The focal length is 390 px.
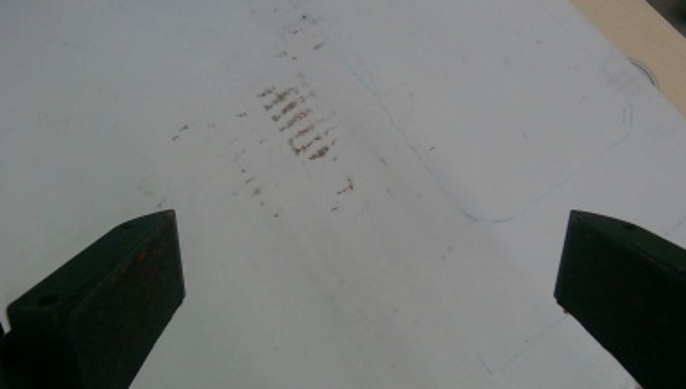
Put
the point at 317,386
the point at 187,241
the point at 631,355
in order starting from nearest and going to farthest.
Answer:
the point at 631,355 → the point at 317,386 → the point at 187,241

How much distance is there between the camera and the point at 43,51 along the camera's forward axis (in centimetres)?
30.6

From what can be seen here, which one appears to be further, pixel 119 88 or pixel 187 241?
pixel 119 88

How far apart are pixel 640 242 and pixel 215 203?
0.248 meters

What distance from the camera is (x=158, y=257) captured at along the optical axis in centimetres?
8.0

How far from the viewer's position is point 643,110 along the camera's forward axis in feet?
1.049

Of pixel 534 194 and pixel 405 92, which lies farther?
pixel 405 92

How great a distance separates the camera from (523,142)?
1.001 feet

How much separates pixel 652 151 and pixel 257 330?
1.071ft

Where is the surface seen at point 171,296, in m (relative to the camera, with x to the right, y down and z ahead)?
(-0.039, 0.023, 0.086)

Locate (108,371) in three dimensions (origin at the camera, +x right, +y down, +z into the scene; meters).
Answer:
(-0.039, 0.030, 0.063)

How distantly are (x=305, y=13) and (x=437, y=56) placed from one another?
0.385 feet

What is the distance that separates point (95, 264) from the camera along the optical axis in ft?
0.220

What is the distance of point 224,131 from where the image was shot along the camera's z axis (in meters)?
0.293

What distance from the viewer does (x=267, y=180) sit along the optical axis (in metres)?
0.283

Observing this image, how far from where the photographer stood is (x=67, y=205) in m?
0.270

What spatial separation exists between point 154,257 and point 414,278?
21.3cm

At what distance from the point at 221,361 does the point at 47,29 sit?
0.301 metres

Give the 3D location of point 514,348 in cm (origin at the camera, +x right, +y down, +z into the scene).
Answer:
(11.3, 10.2, 25.7)

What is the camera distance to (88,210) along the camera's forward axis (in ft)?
0.883

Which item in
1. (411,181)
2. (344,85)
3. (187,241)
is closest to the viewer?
(187,241)

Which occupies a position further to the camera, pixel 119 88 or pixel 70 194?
pixel 119 88

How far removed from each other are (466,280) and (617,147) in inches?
6.46
